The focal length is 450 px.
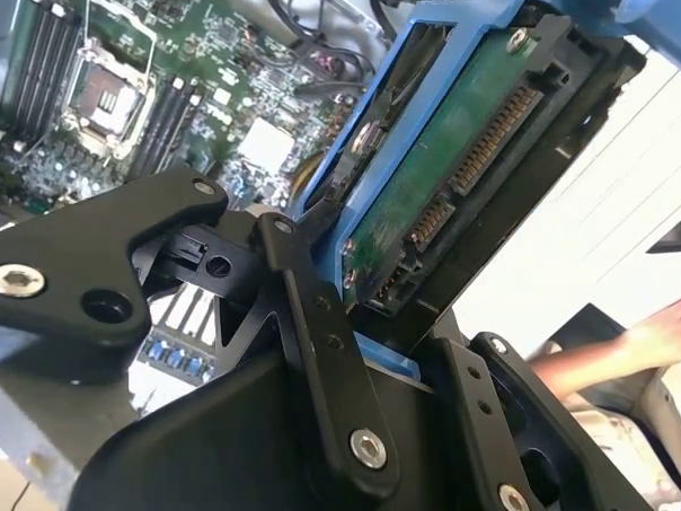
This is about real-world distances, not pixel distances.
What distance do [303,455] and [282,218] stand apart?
0.215 ft

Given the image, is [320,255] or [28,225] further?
[320,255]

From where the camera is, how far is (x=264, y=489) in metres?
0.06

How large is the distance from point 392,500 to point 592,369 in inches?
36.56

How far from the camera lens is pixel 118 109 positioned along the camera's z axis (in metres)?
0.46

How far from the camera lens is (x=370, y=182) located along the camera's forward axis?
0.13 meters

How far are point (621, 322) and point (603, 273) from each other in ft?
0.86

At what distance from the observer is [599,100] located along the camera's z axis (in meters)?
0.09

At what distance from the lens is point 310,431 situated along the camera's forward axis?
68 millimetres

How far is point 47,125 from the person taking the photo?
0.47 m

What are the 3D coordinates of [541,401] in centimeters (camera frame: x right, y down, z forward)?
(4.7, 3.4, 10.5)

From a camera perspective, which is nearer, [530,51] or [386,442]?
[386,442]

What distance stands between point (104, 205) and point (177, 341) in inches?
16.47

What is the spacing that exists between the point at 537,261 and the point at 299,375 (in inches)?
22.36

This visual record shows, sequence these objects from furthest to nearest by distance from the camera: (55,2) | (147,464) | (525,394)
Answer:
(55,2) → (525,394) → (147,464)

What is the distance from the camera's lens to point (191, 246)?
0.10 metres

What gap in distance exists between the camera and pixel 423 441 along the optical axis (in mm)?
84

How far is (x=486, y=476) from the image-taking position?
7.4cm

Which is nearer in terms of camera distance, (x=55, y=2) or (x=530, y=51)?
(x=530, y=51)

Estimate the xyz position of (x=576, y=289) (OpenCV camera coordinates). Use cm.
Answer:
(32.6, 4.7, 61.3)

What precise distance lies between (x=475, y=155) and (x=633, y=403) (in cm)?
135.3

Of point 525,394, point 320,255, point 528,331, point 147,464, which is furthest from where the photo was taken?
point 528,331

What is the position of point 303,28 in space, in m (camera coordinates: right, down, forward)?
(-0.035, -0.218, 0.423)
